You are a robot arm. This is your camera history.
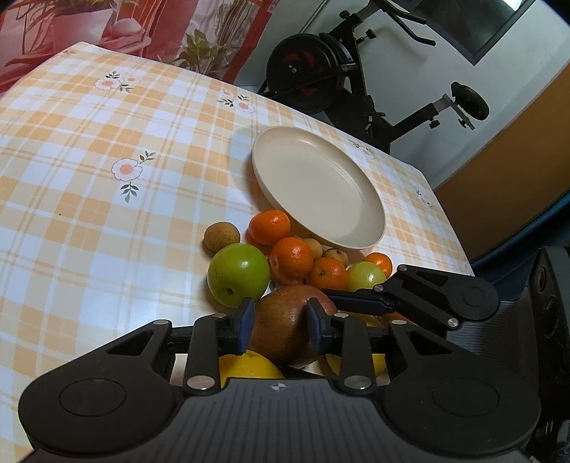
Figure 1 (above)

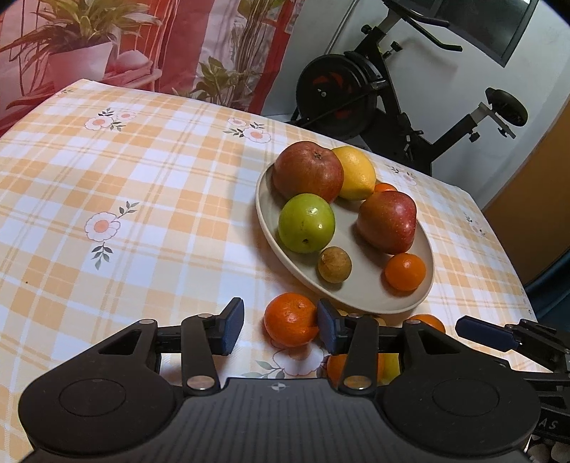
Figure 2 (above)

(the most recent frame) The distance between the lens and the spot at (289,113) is 151.6cm.
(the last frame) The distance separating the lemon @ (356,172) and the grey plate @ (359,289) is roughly 11.7cm.
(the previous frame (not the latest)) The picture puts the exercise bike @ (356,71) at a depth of 106.1cm.
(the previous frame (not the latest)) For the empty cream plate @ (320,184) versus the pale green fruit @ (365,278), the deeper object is the empty cream plate.
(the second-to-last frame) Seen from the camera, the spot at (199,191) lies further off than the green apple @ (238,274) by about 7.2cm.
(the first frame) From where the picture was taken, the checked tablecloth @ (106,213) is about 18.6cm away.
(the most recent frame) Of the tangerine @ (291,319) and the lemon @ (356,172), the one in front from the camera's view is the tangerine.
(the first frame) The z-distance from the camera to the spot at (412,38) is 98.5cm.
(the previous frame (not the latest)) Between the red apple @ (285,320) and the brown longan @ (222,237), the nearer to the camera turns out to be the red apple.
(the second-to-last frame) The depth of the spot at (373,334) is 9.6cm.
